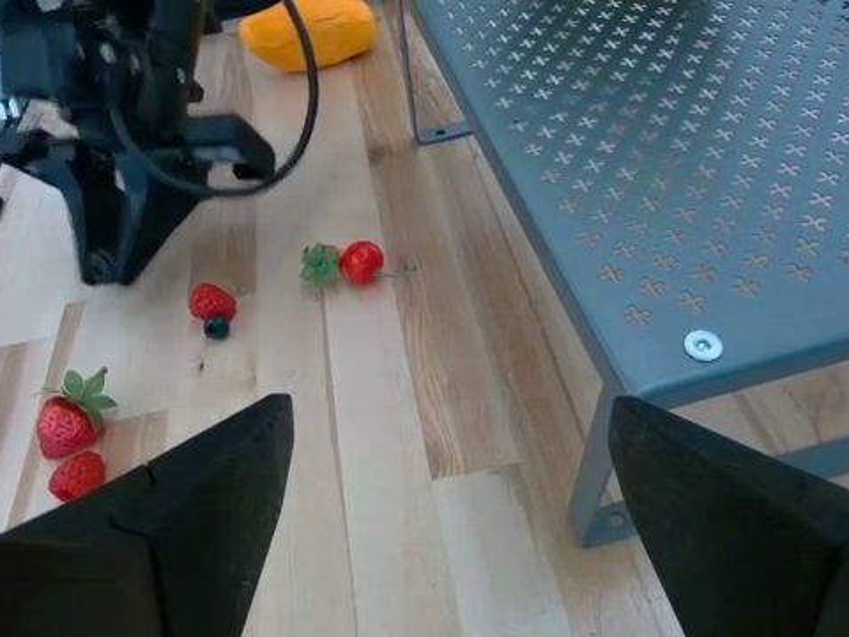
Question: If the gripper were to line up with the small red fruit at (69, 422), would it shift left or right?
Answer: left

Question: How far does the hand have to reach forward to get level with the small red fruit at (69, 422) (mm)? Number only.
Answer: 165

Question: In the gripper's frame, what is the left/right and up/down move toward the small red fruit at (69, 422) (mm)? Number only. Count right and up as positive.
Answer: [-183, -98]

